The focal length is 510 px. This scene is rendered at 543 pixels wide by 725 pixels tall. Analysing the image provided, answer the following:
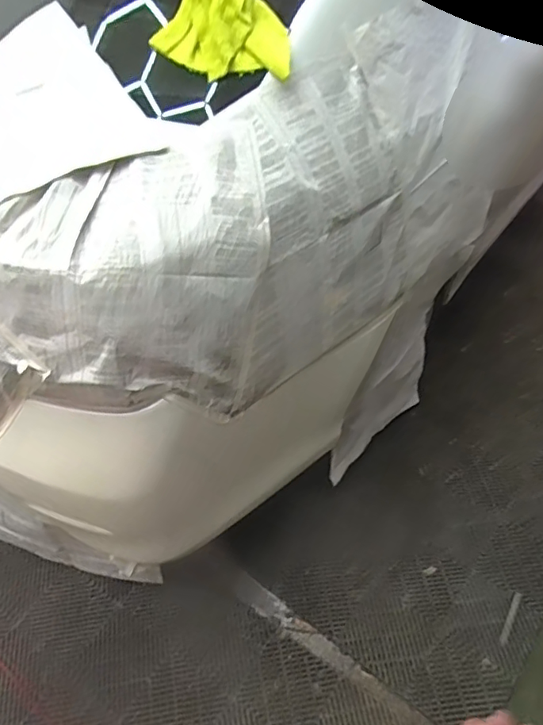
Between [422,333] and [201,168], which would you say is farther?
[422,333]

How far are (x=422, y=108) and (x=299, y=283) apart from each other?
0.461 m

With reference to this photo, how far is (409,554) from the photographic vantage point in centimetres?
143.5

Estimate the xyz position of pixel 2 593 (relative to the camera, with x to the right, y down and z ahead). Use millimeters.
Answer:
(-758, 651, 1365)

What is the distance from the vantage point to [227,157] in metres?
0.812

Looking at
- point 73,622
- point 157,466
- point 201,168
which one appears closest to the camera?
point 201,168

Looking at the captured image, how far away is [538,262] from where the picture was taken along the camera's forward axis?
7.114 feet

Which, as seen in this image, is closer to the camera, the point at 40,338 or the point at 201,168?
the point at 40,338

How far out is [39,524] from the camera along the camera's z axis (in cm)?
123.3

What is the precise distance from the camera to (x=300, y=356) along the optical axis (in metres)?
0.994

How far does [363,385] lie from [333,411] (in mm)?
113

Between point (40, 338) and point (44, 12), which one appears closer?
point (40, 338)

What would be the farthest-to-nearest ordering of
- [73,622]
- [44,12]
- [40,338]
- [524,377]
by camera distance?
1. [524,377]
2. [73,622]
3. [44,12]
4. [40,338]

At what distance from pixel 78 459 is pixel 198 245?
0.479 m

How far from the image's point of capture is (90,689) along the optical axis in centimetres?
123.4

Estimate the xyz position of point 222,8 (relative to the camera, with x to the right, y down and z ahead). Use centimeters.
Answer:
(-8.3, -58.4, 88.8)

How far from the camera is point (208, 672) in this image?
1.252 meters

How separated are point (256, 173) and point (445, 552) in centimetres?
116.2

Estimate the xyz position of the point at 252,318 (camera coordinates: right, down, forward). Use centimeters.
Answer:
(-3.3, -7.3, 86.4)

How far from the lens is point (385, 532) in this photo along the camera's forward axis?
4.841ft

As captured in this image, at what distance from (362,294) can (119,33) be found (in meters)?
1.387

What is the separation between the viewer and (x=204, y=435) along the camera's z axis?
910 millimetres

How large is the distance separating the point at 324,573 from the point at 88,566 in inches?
25.69
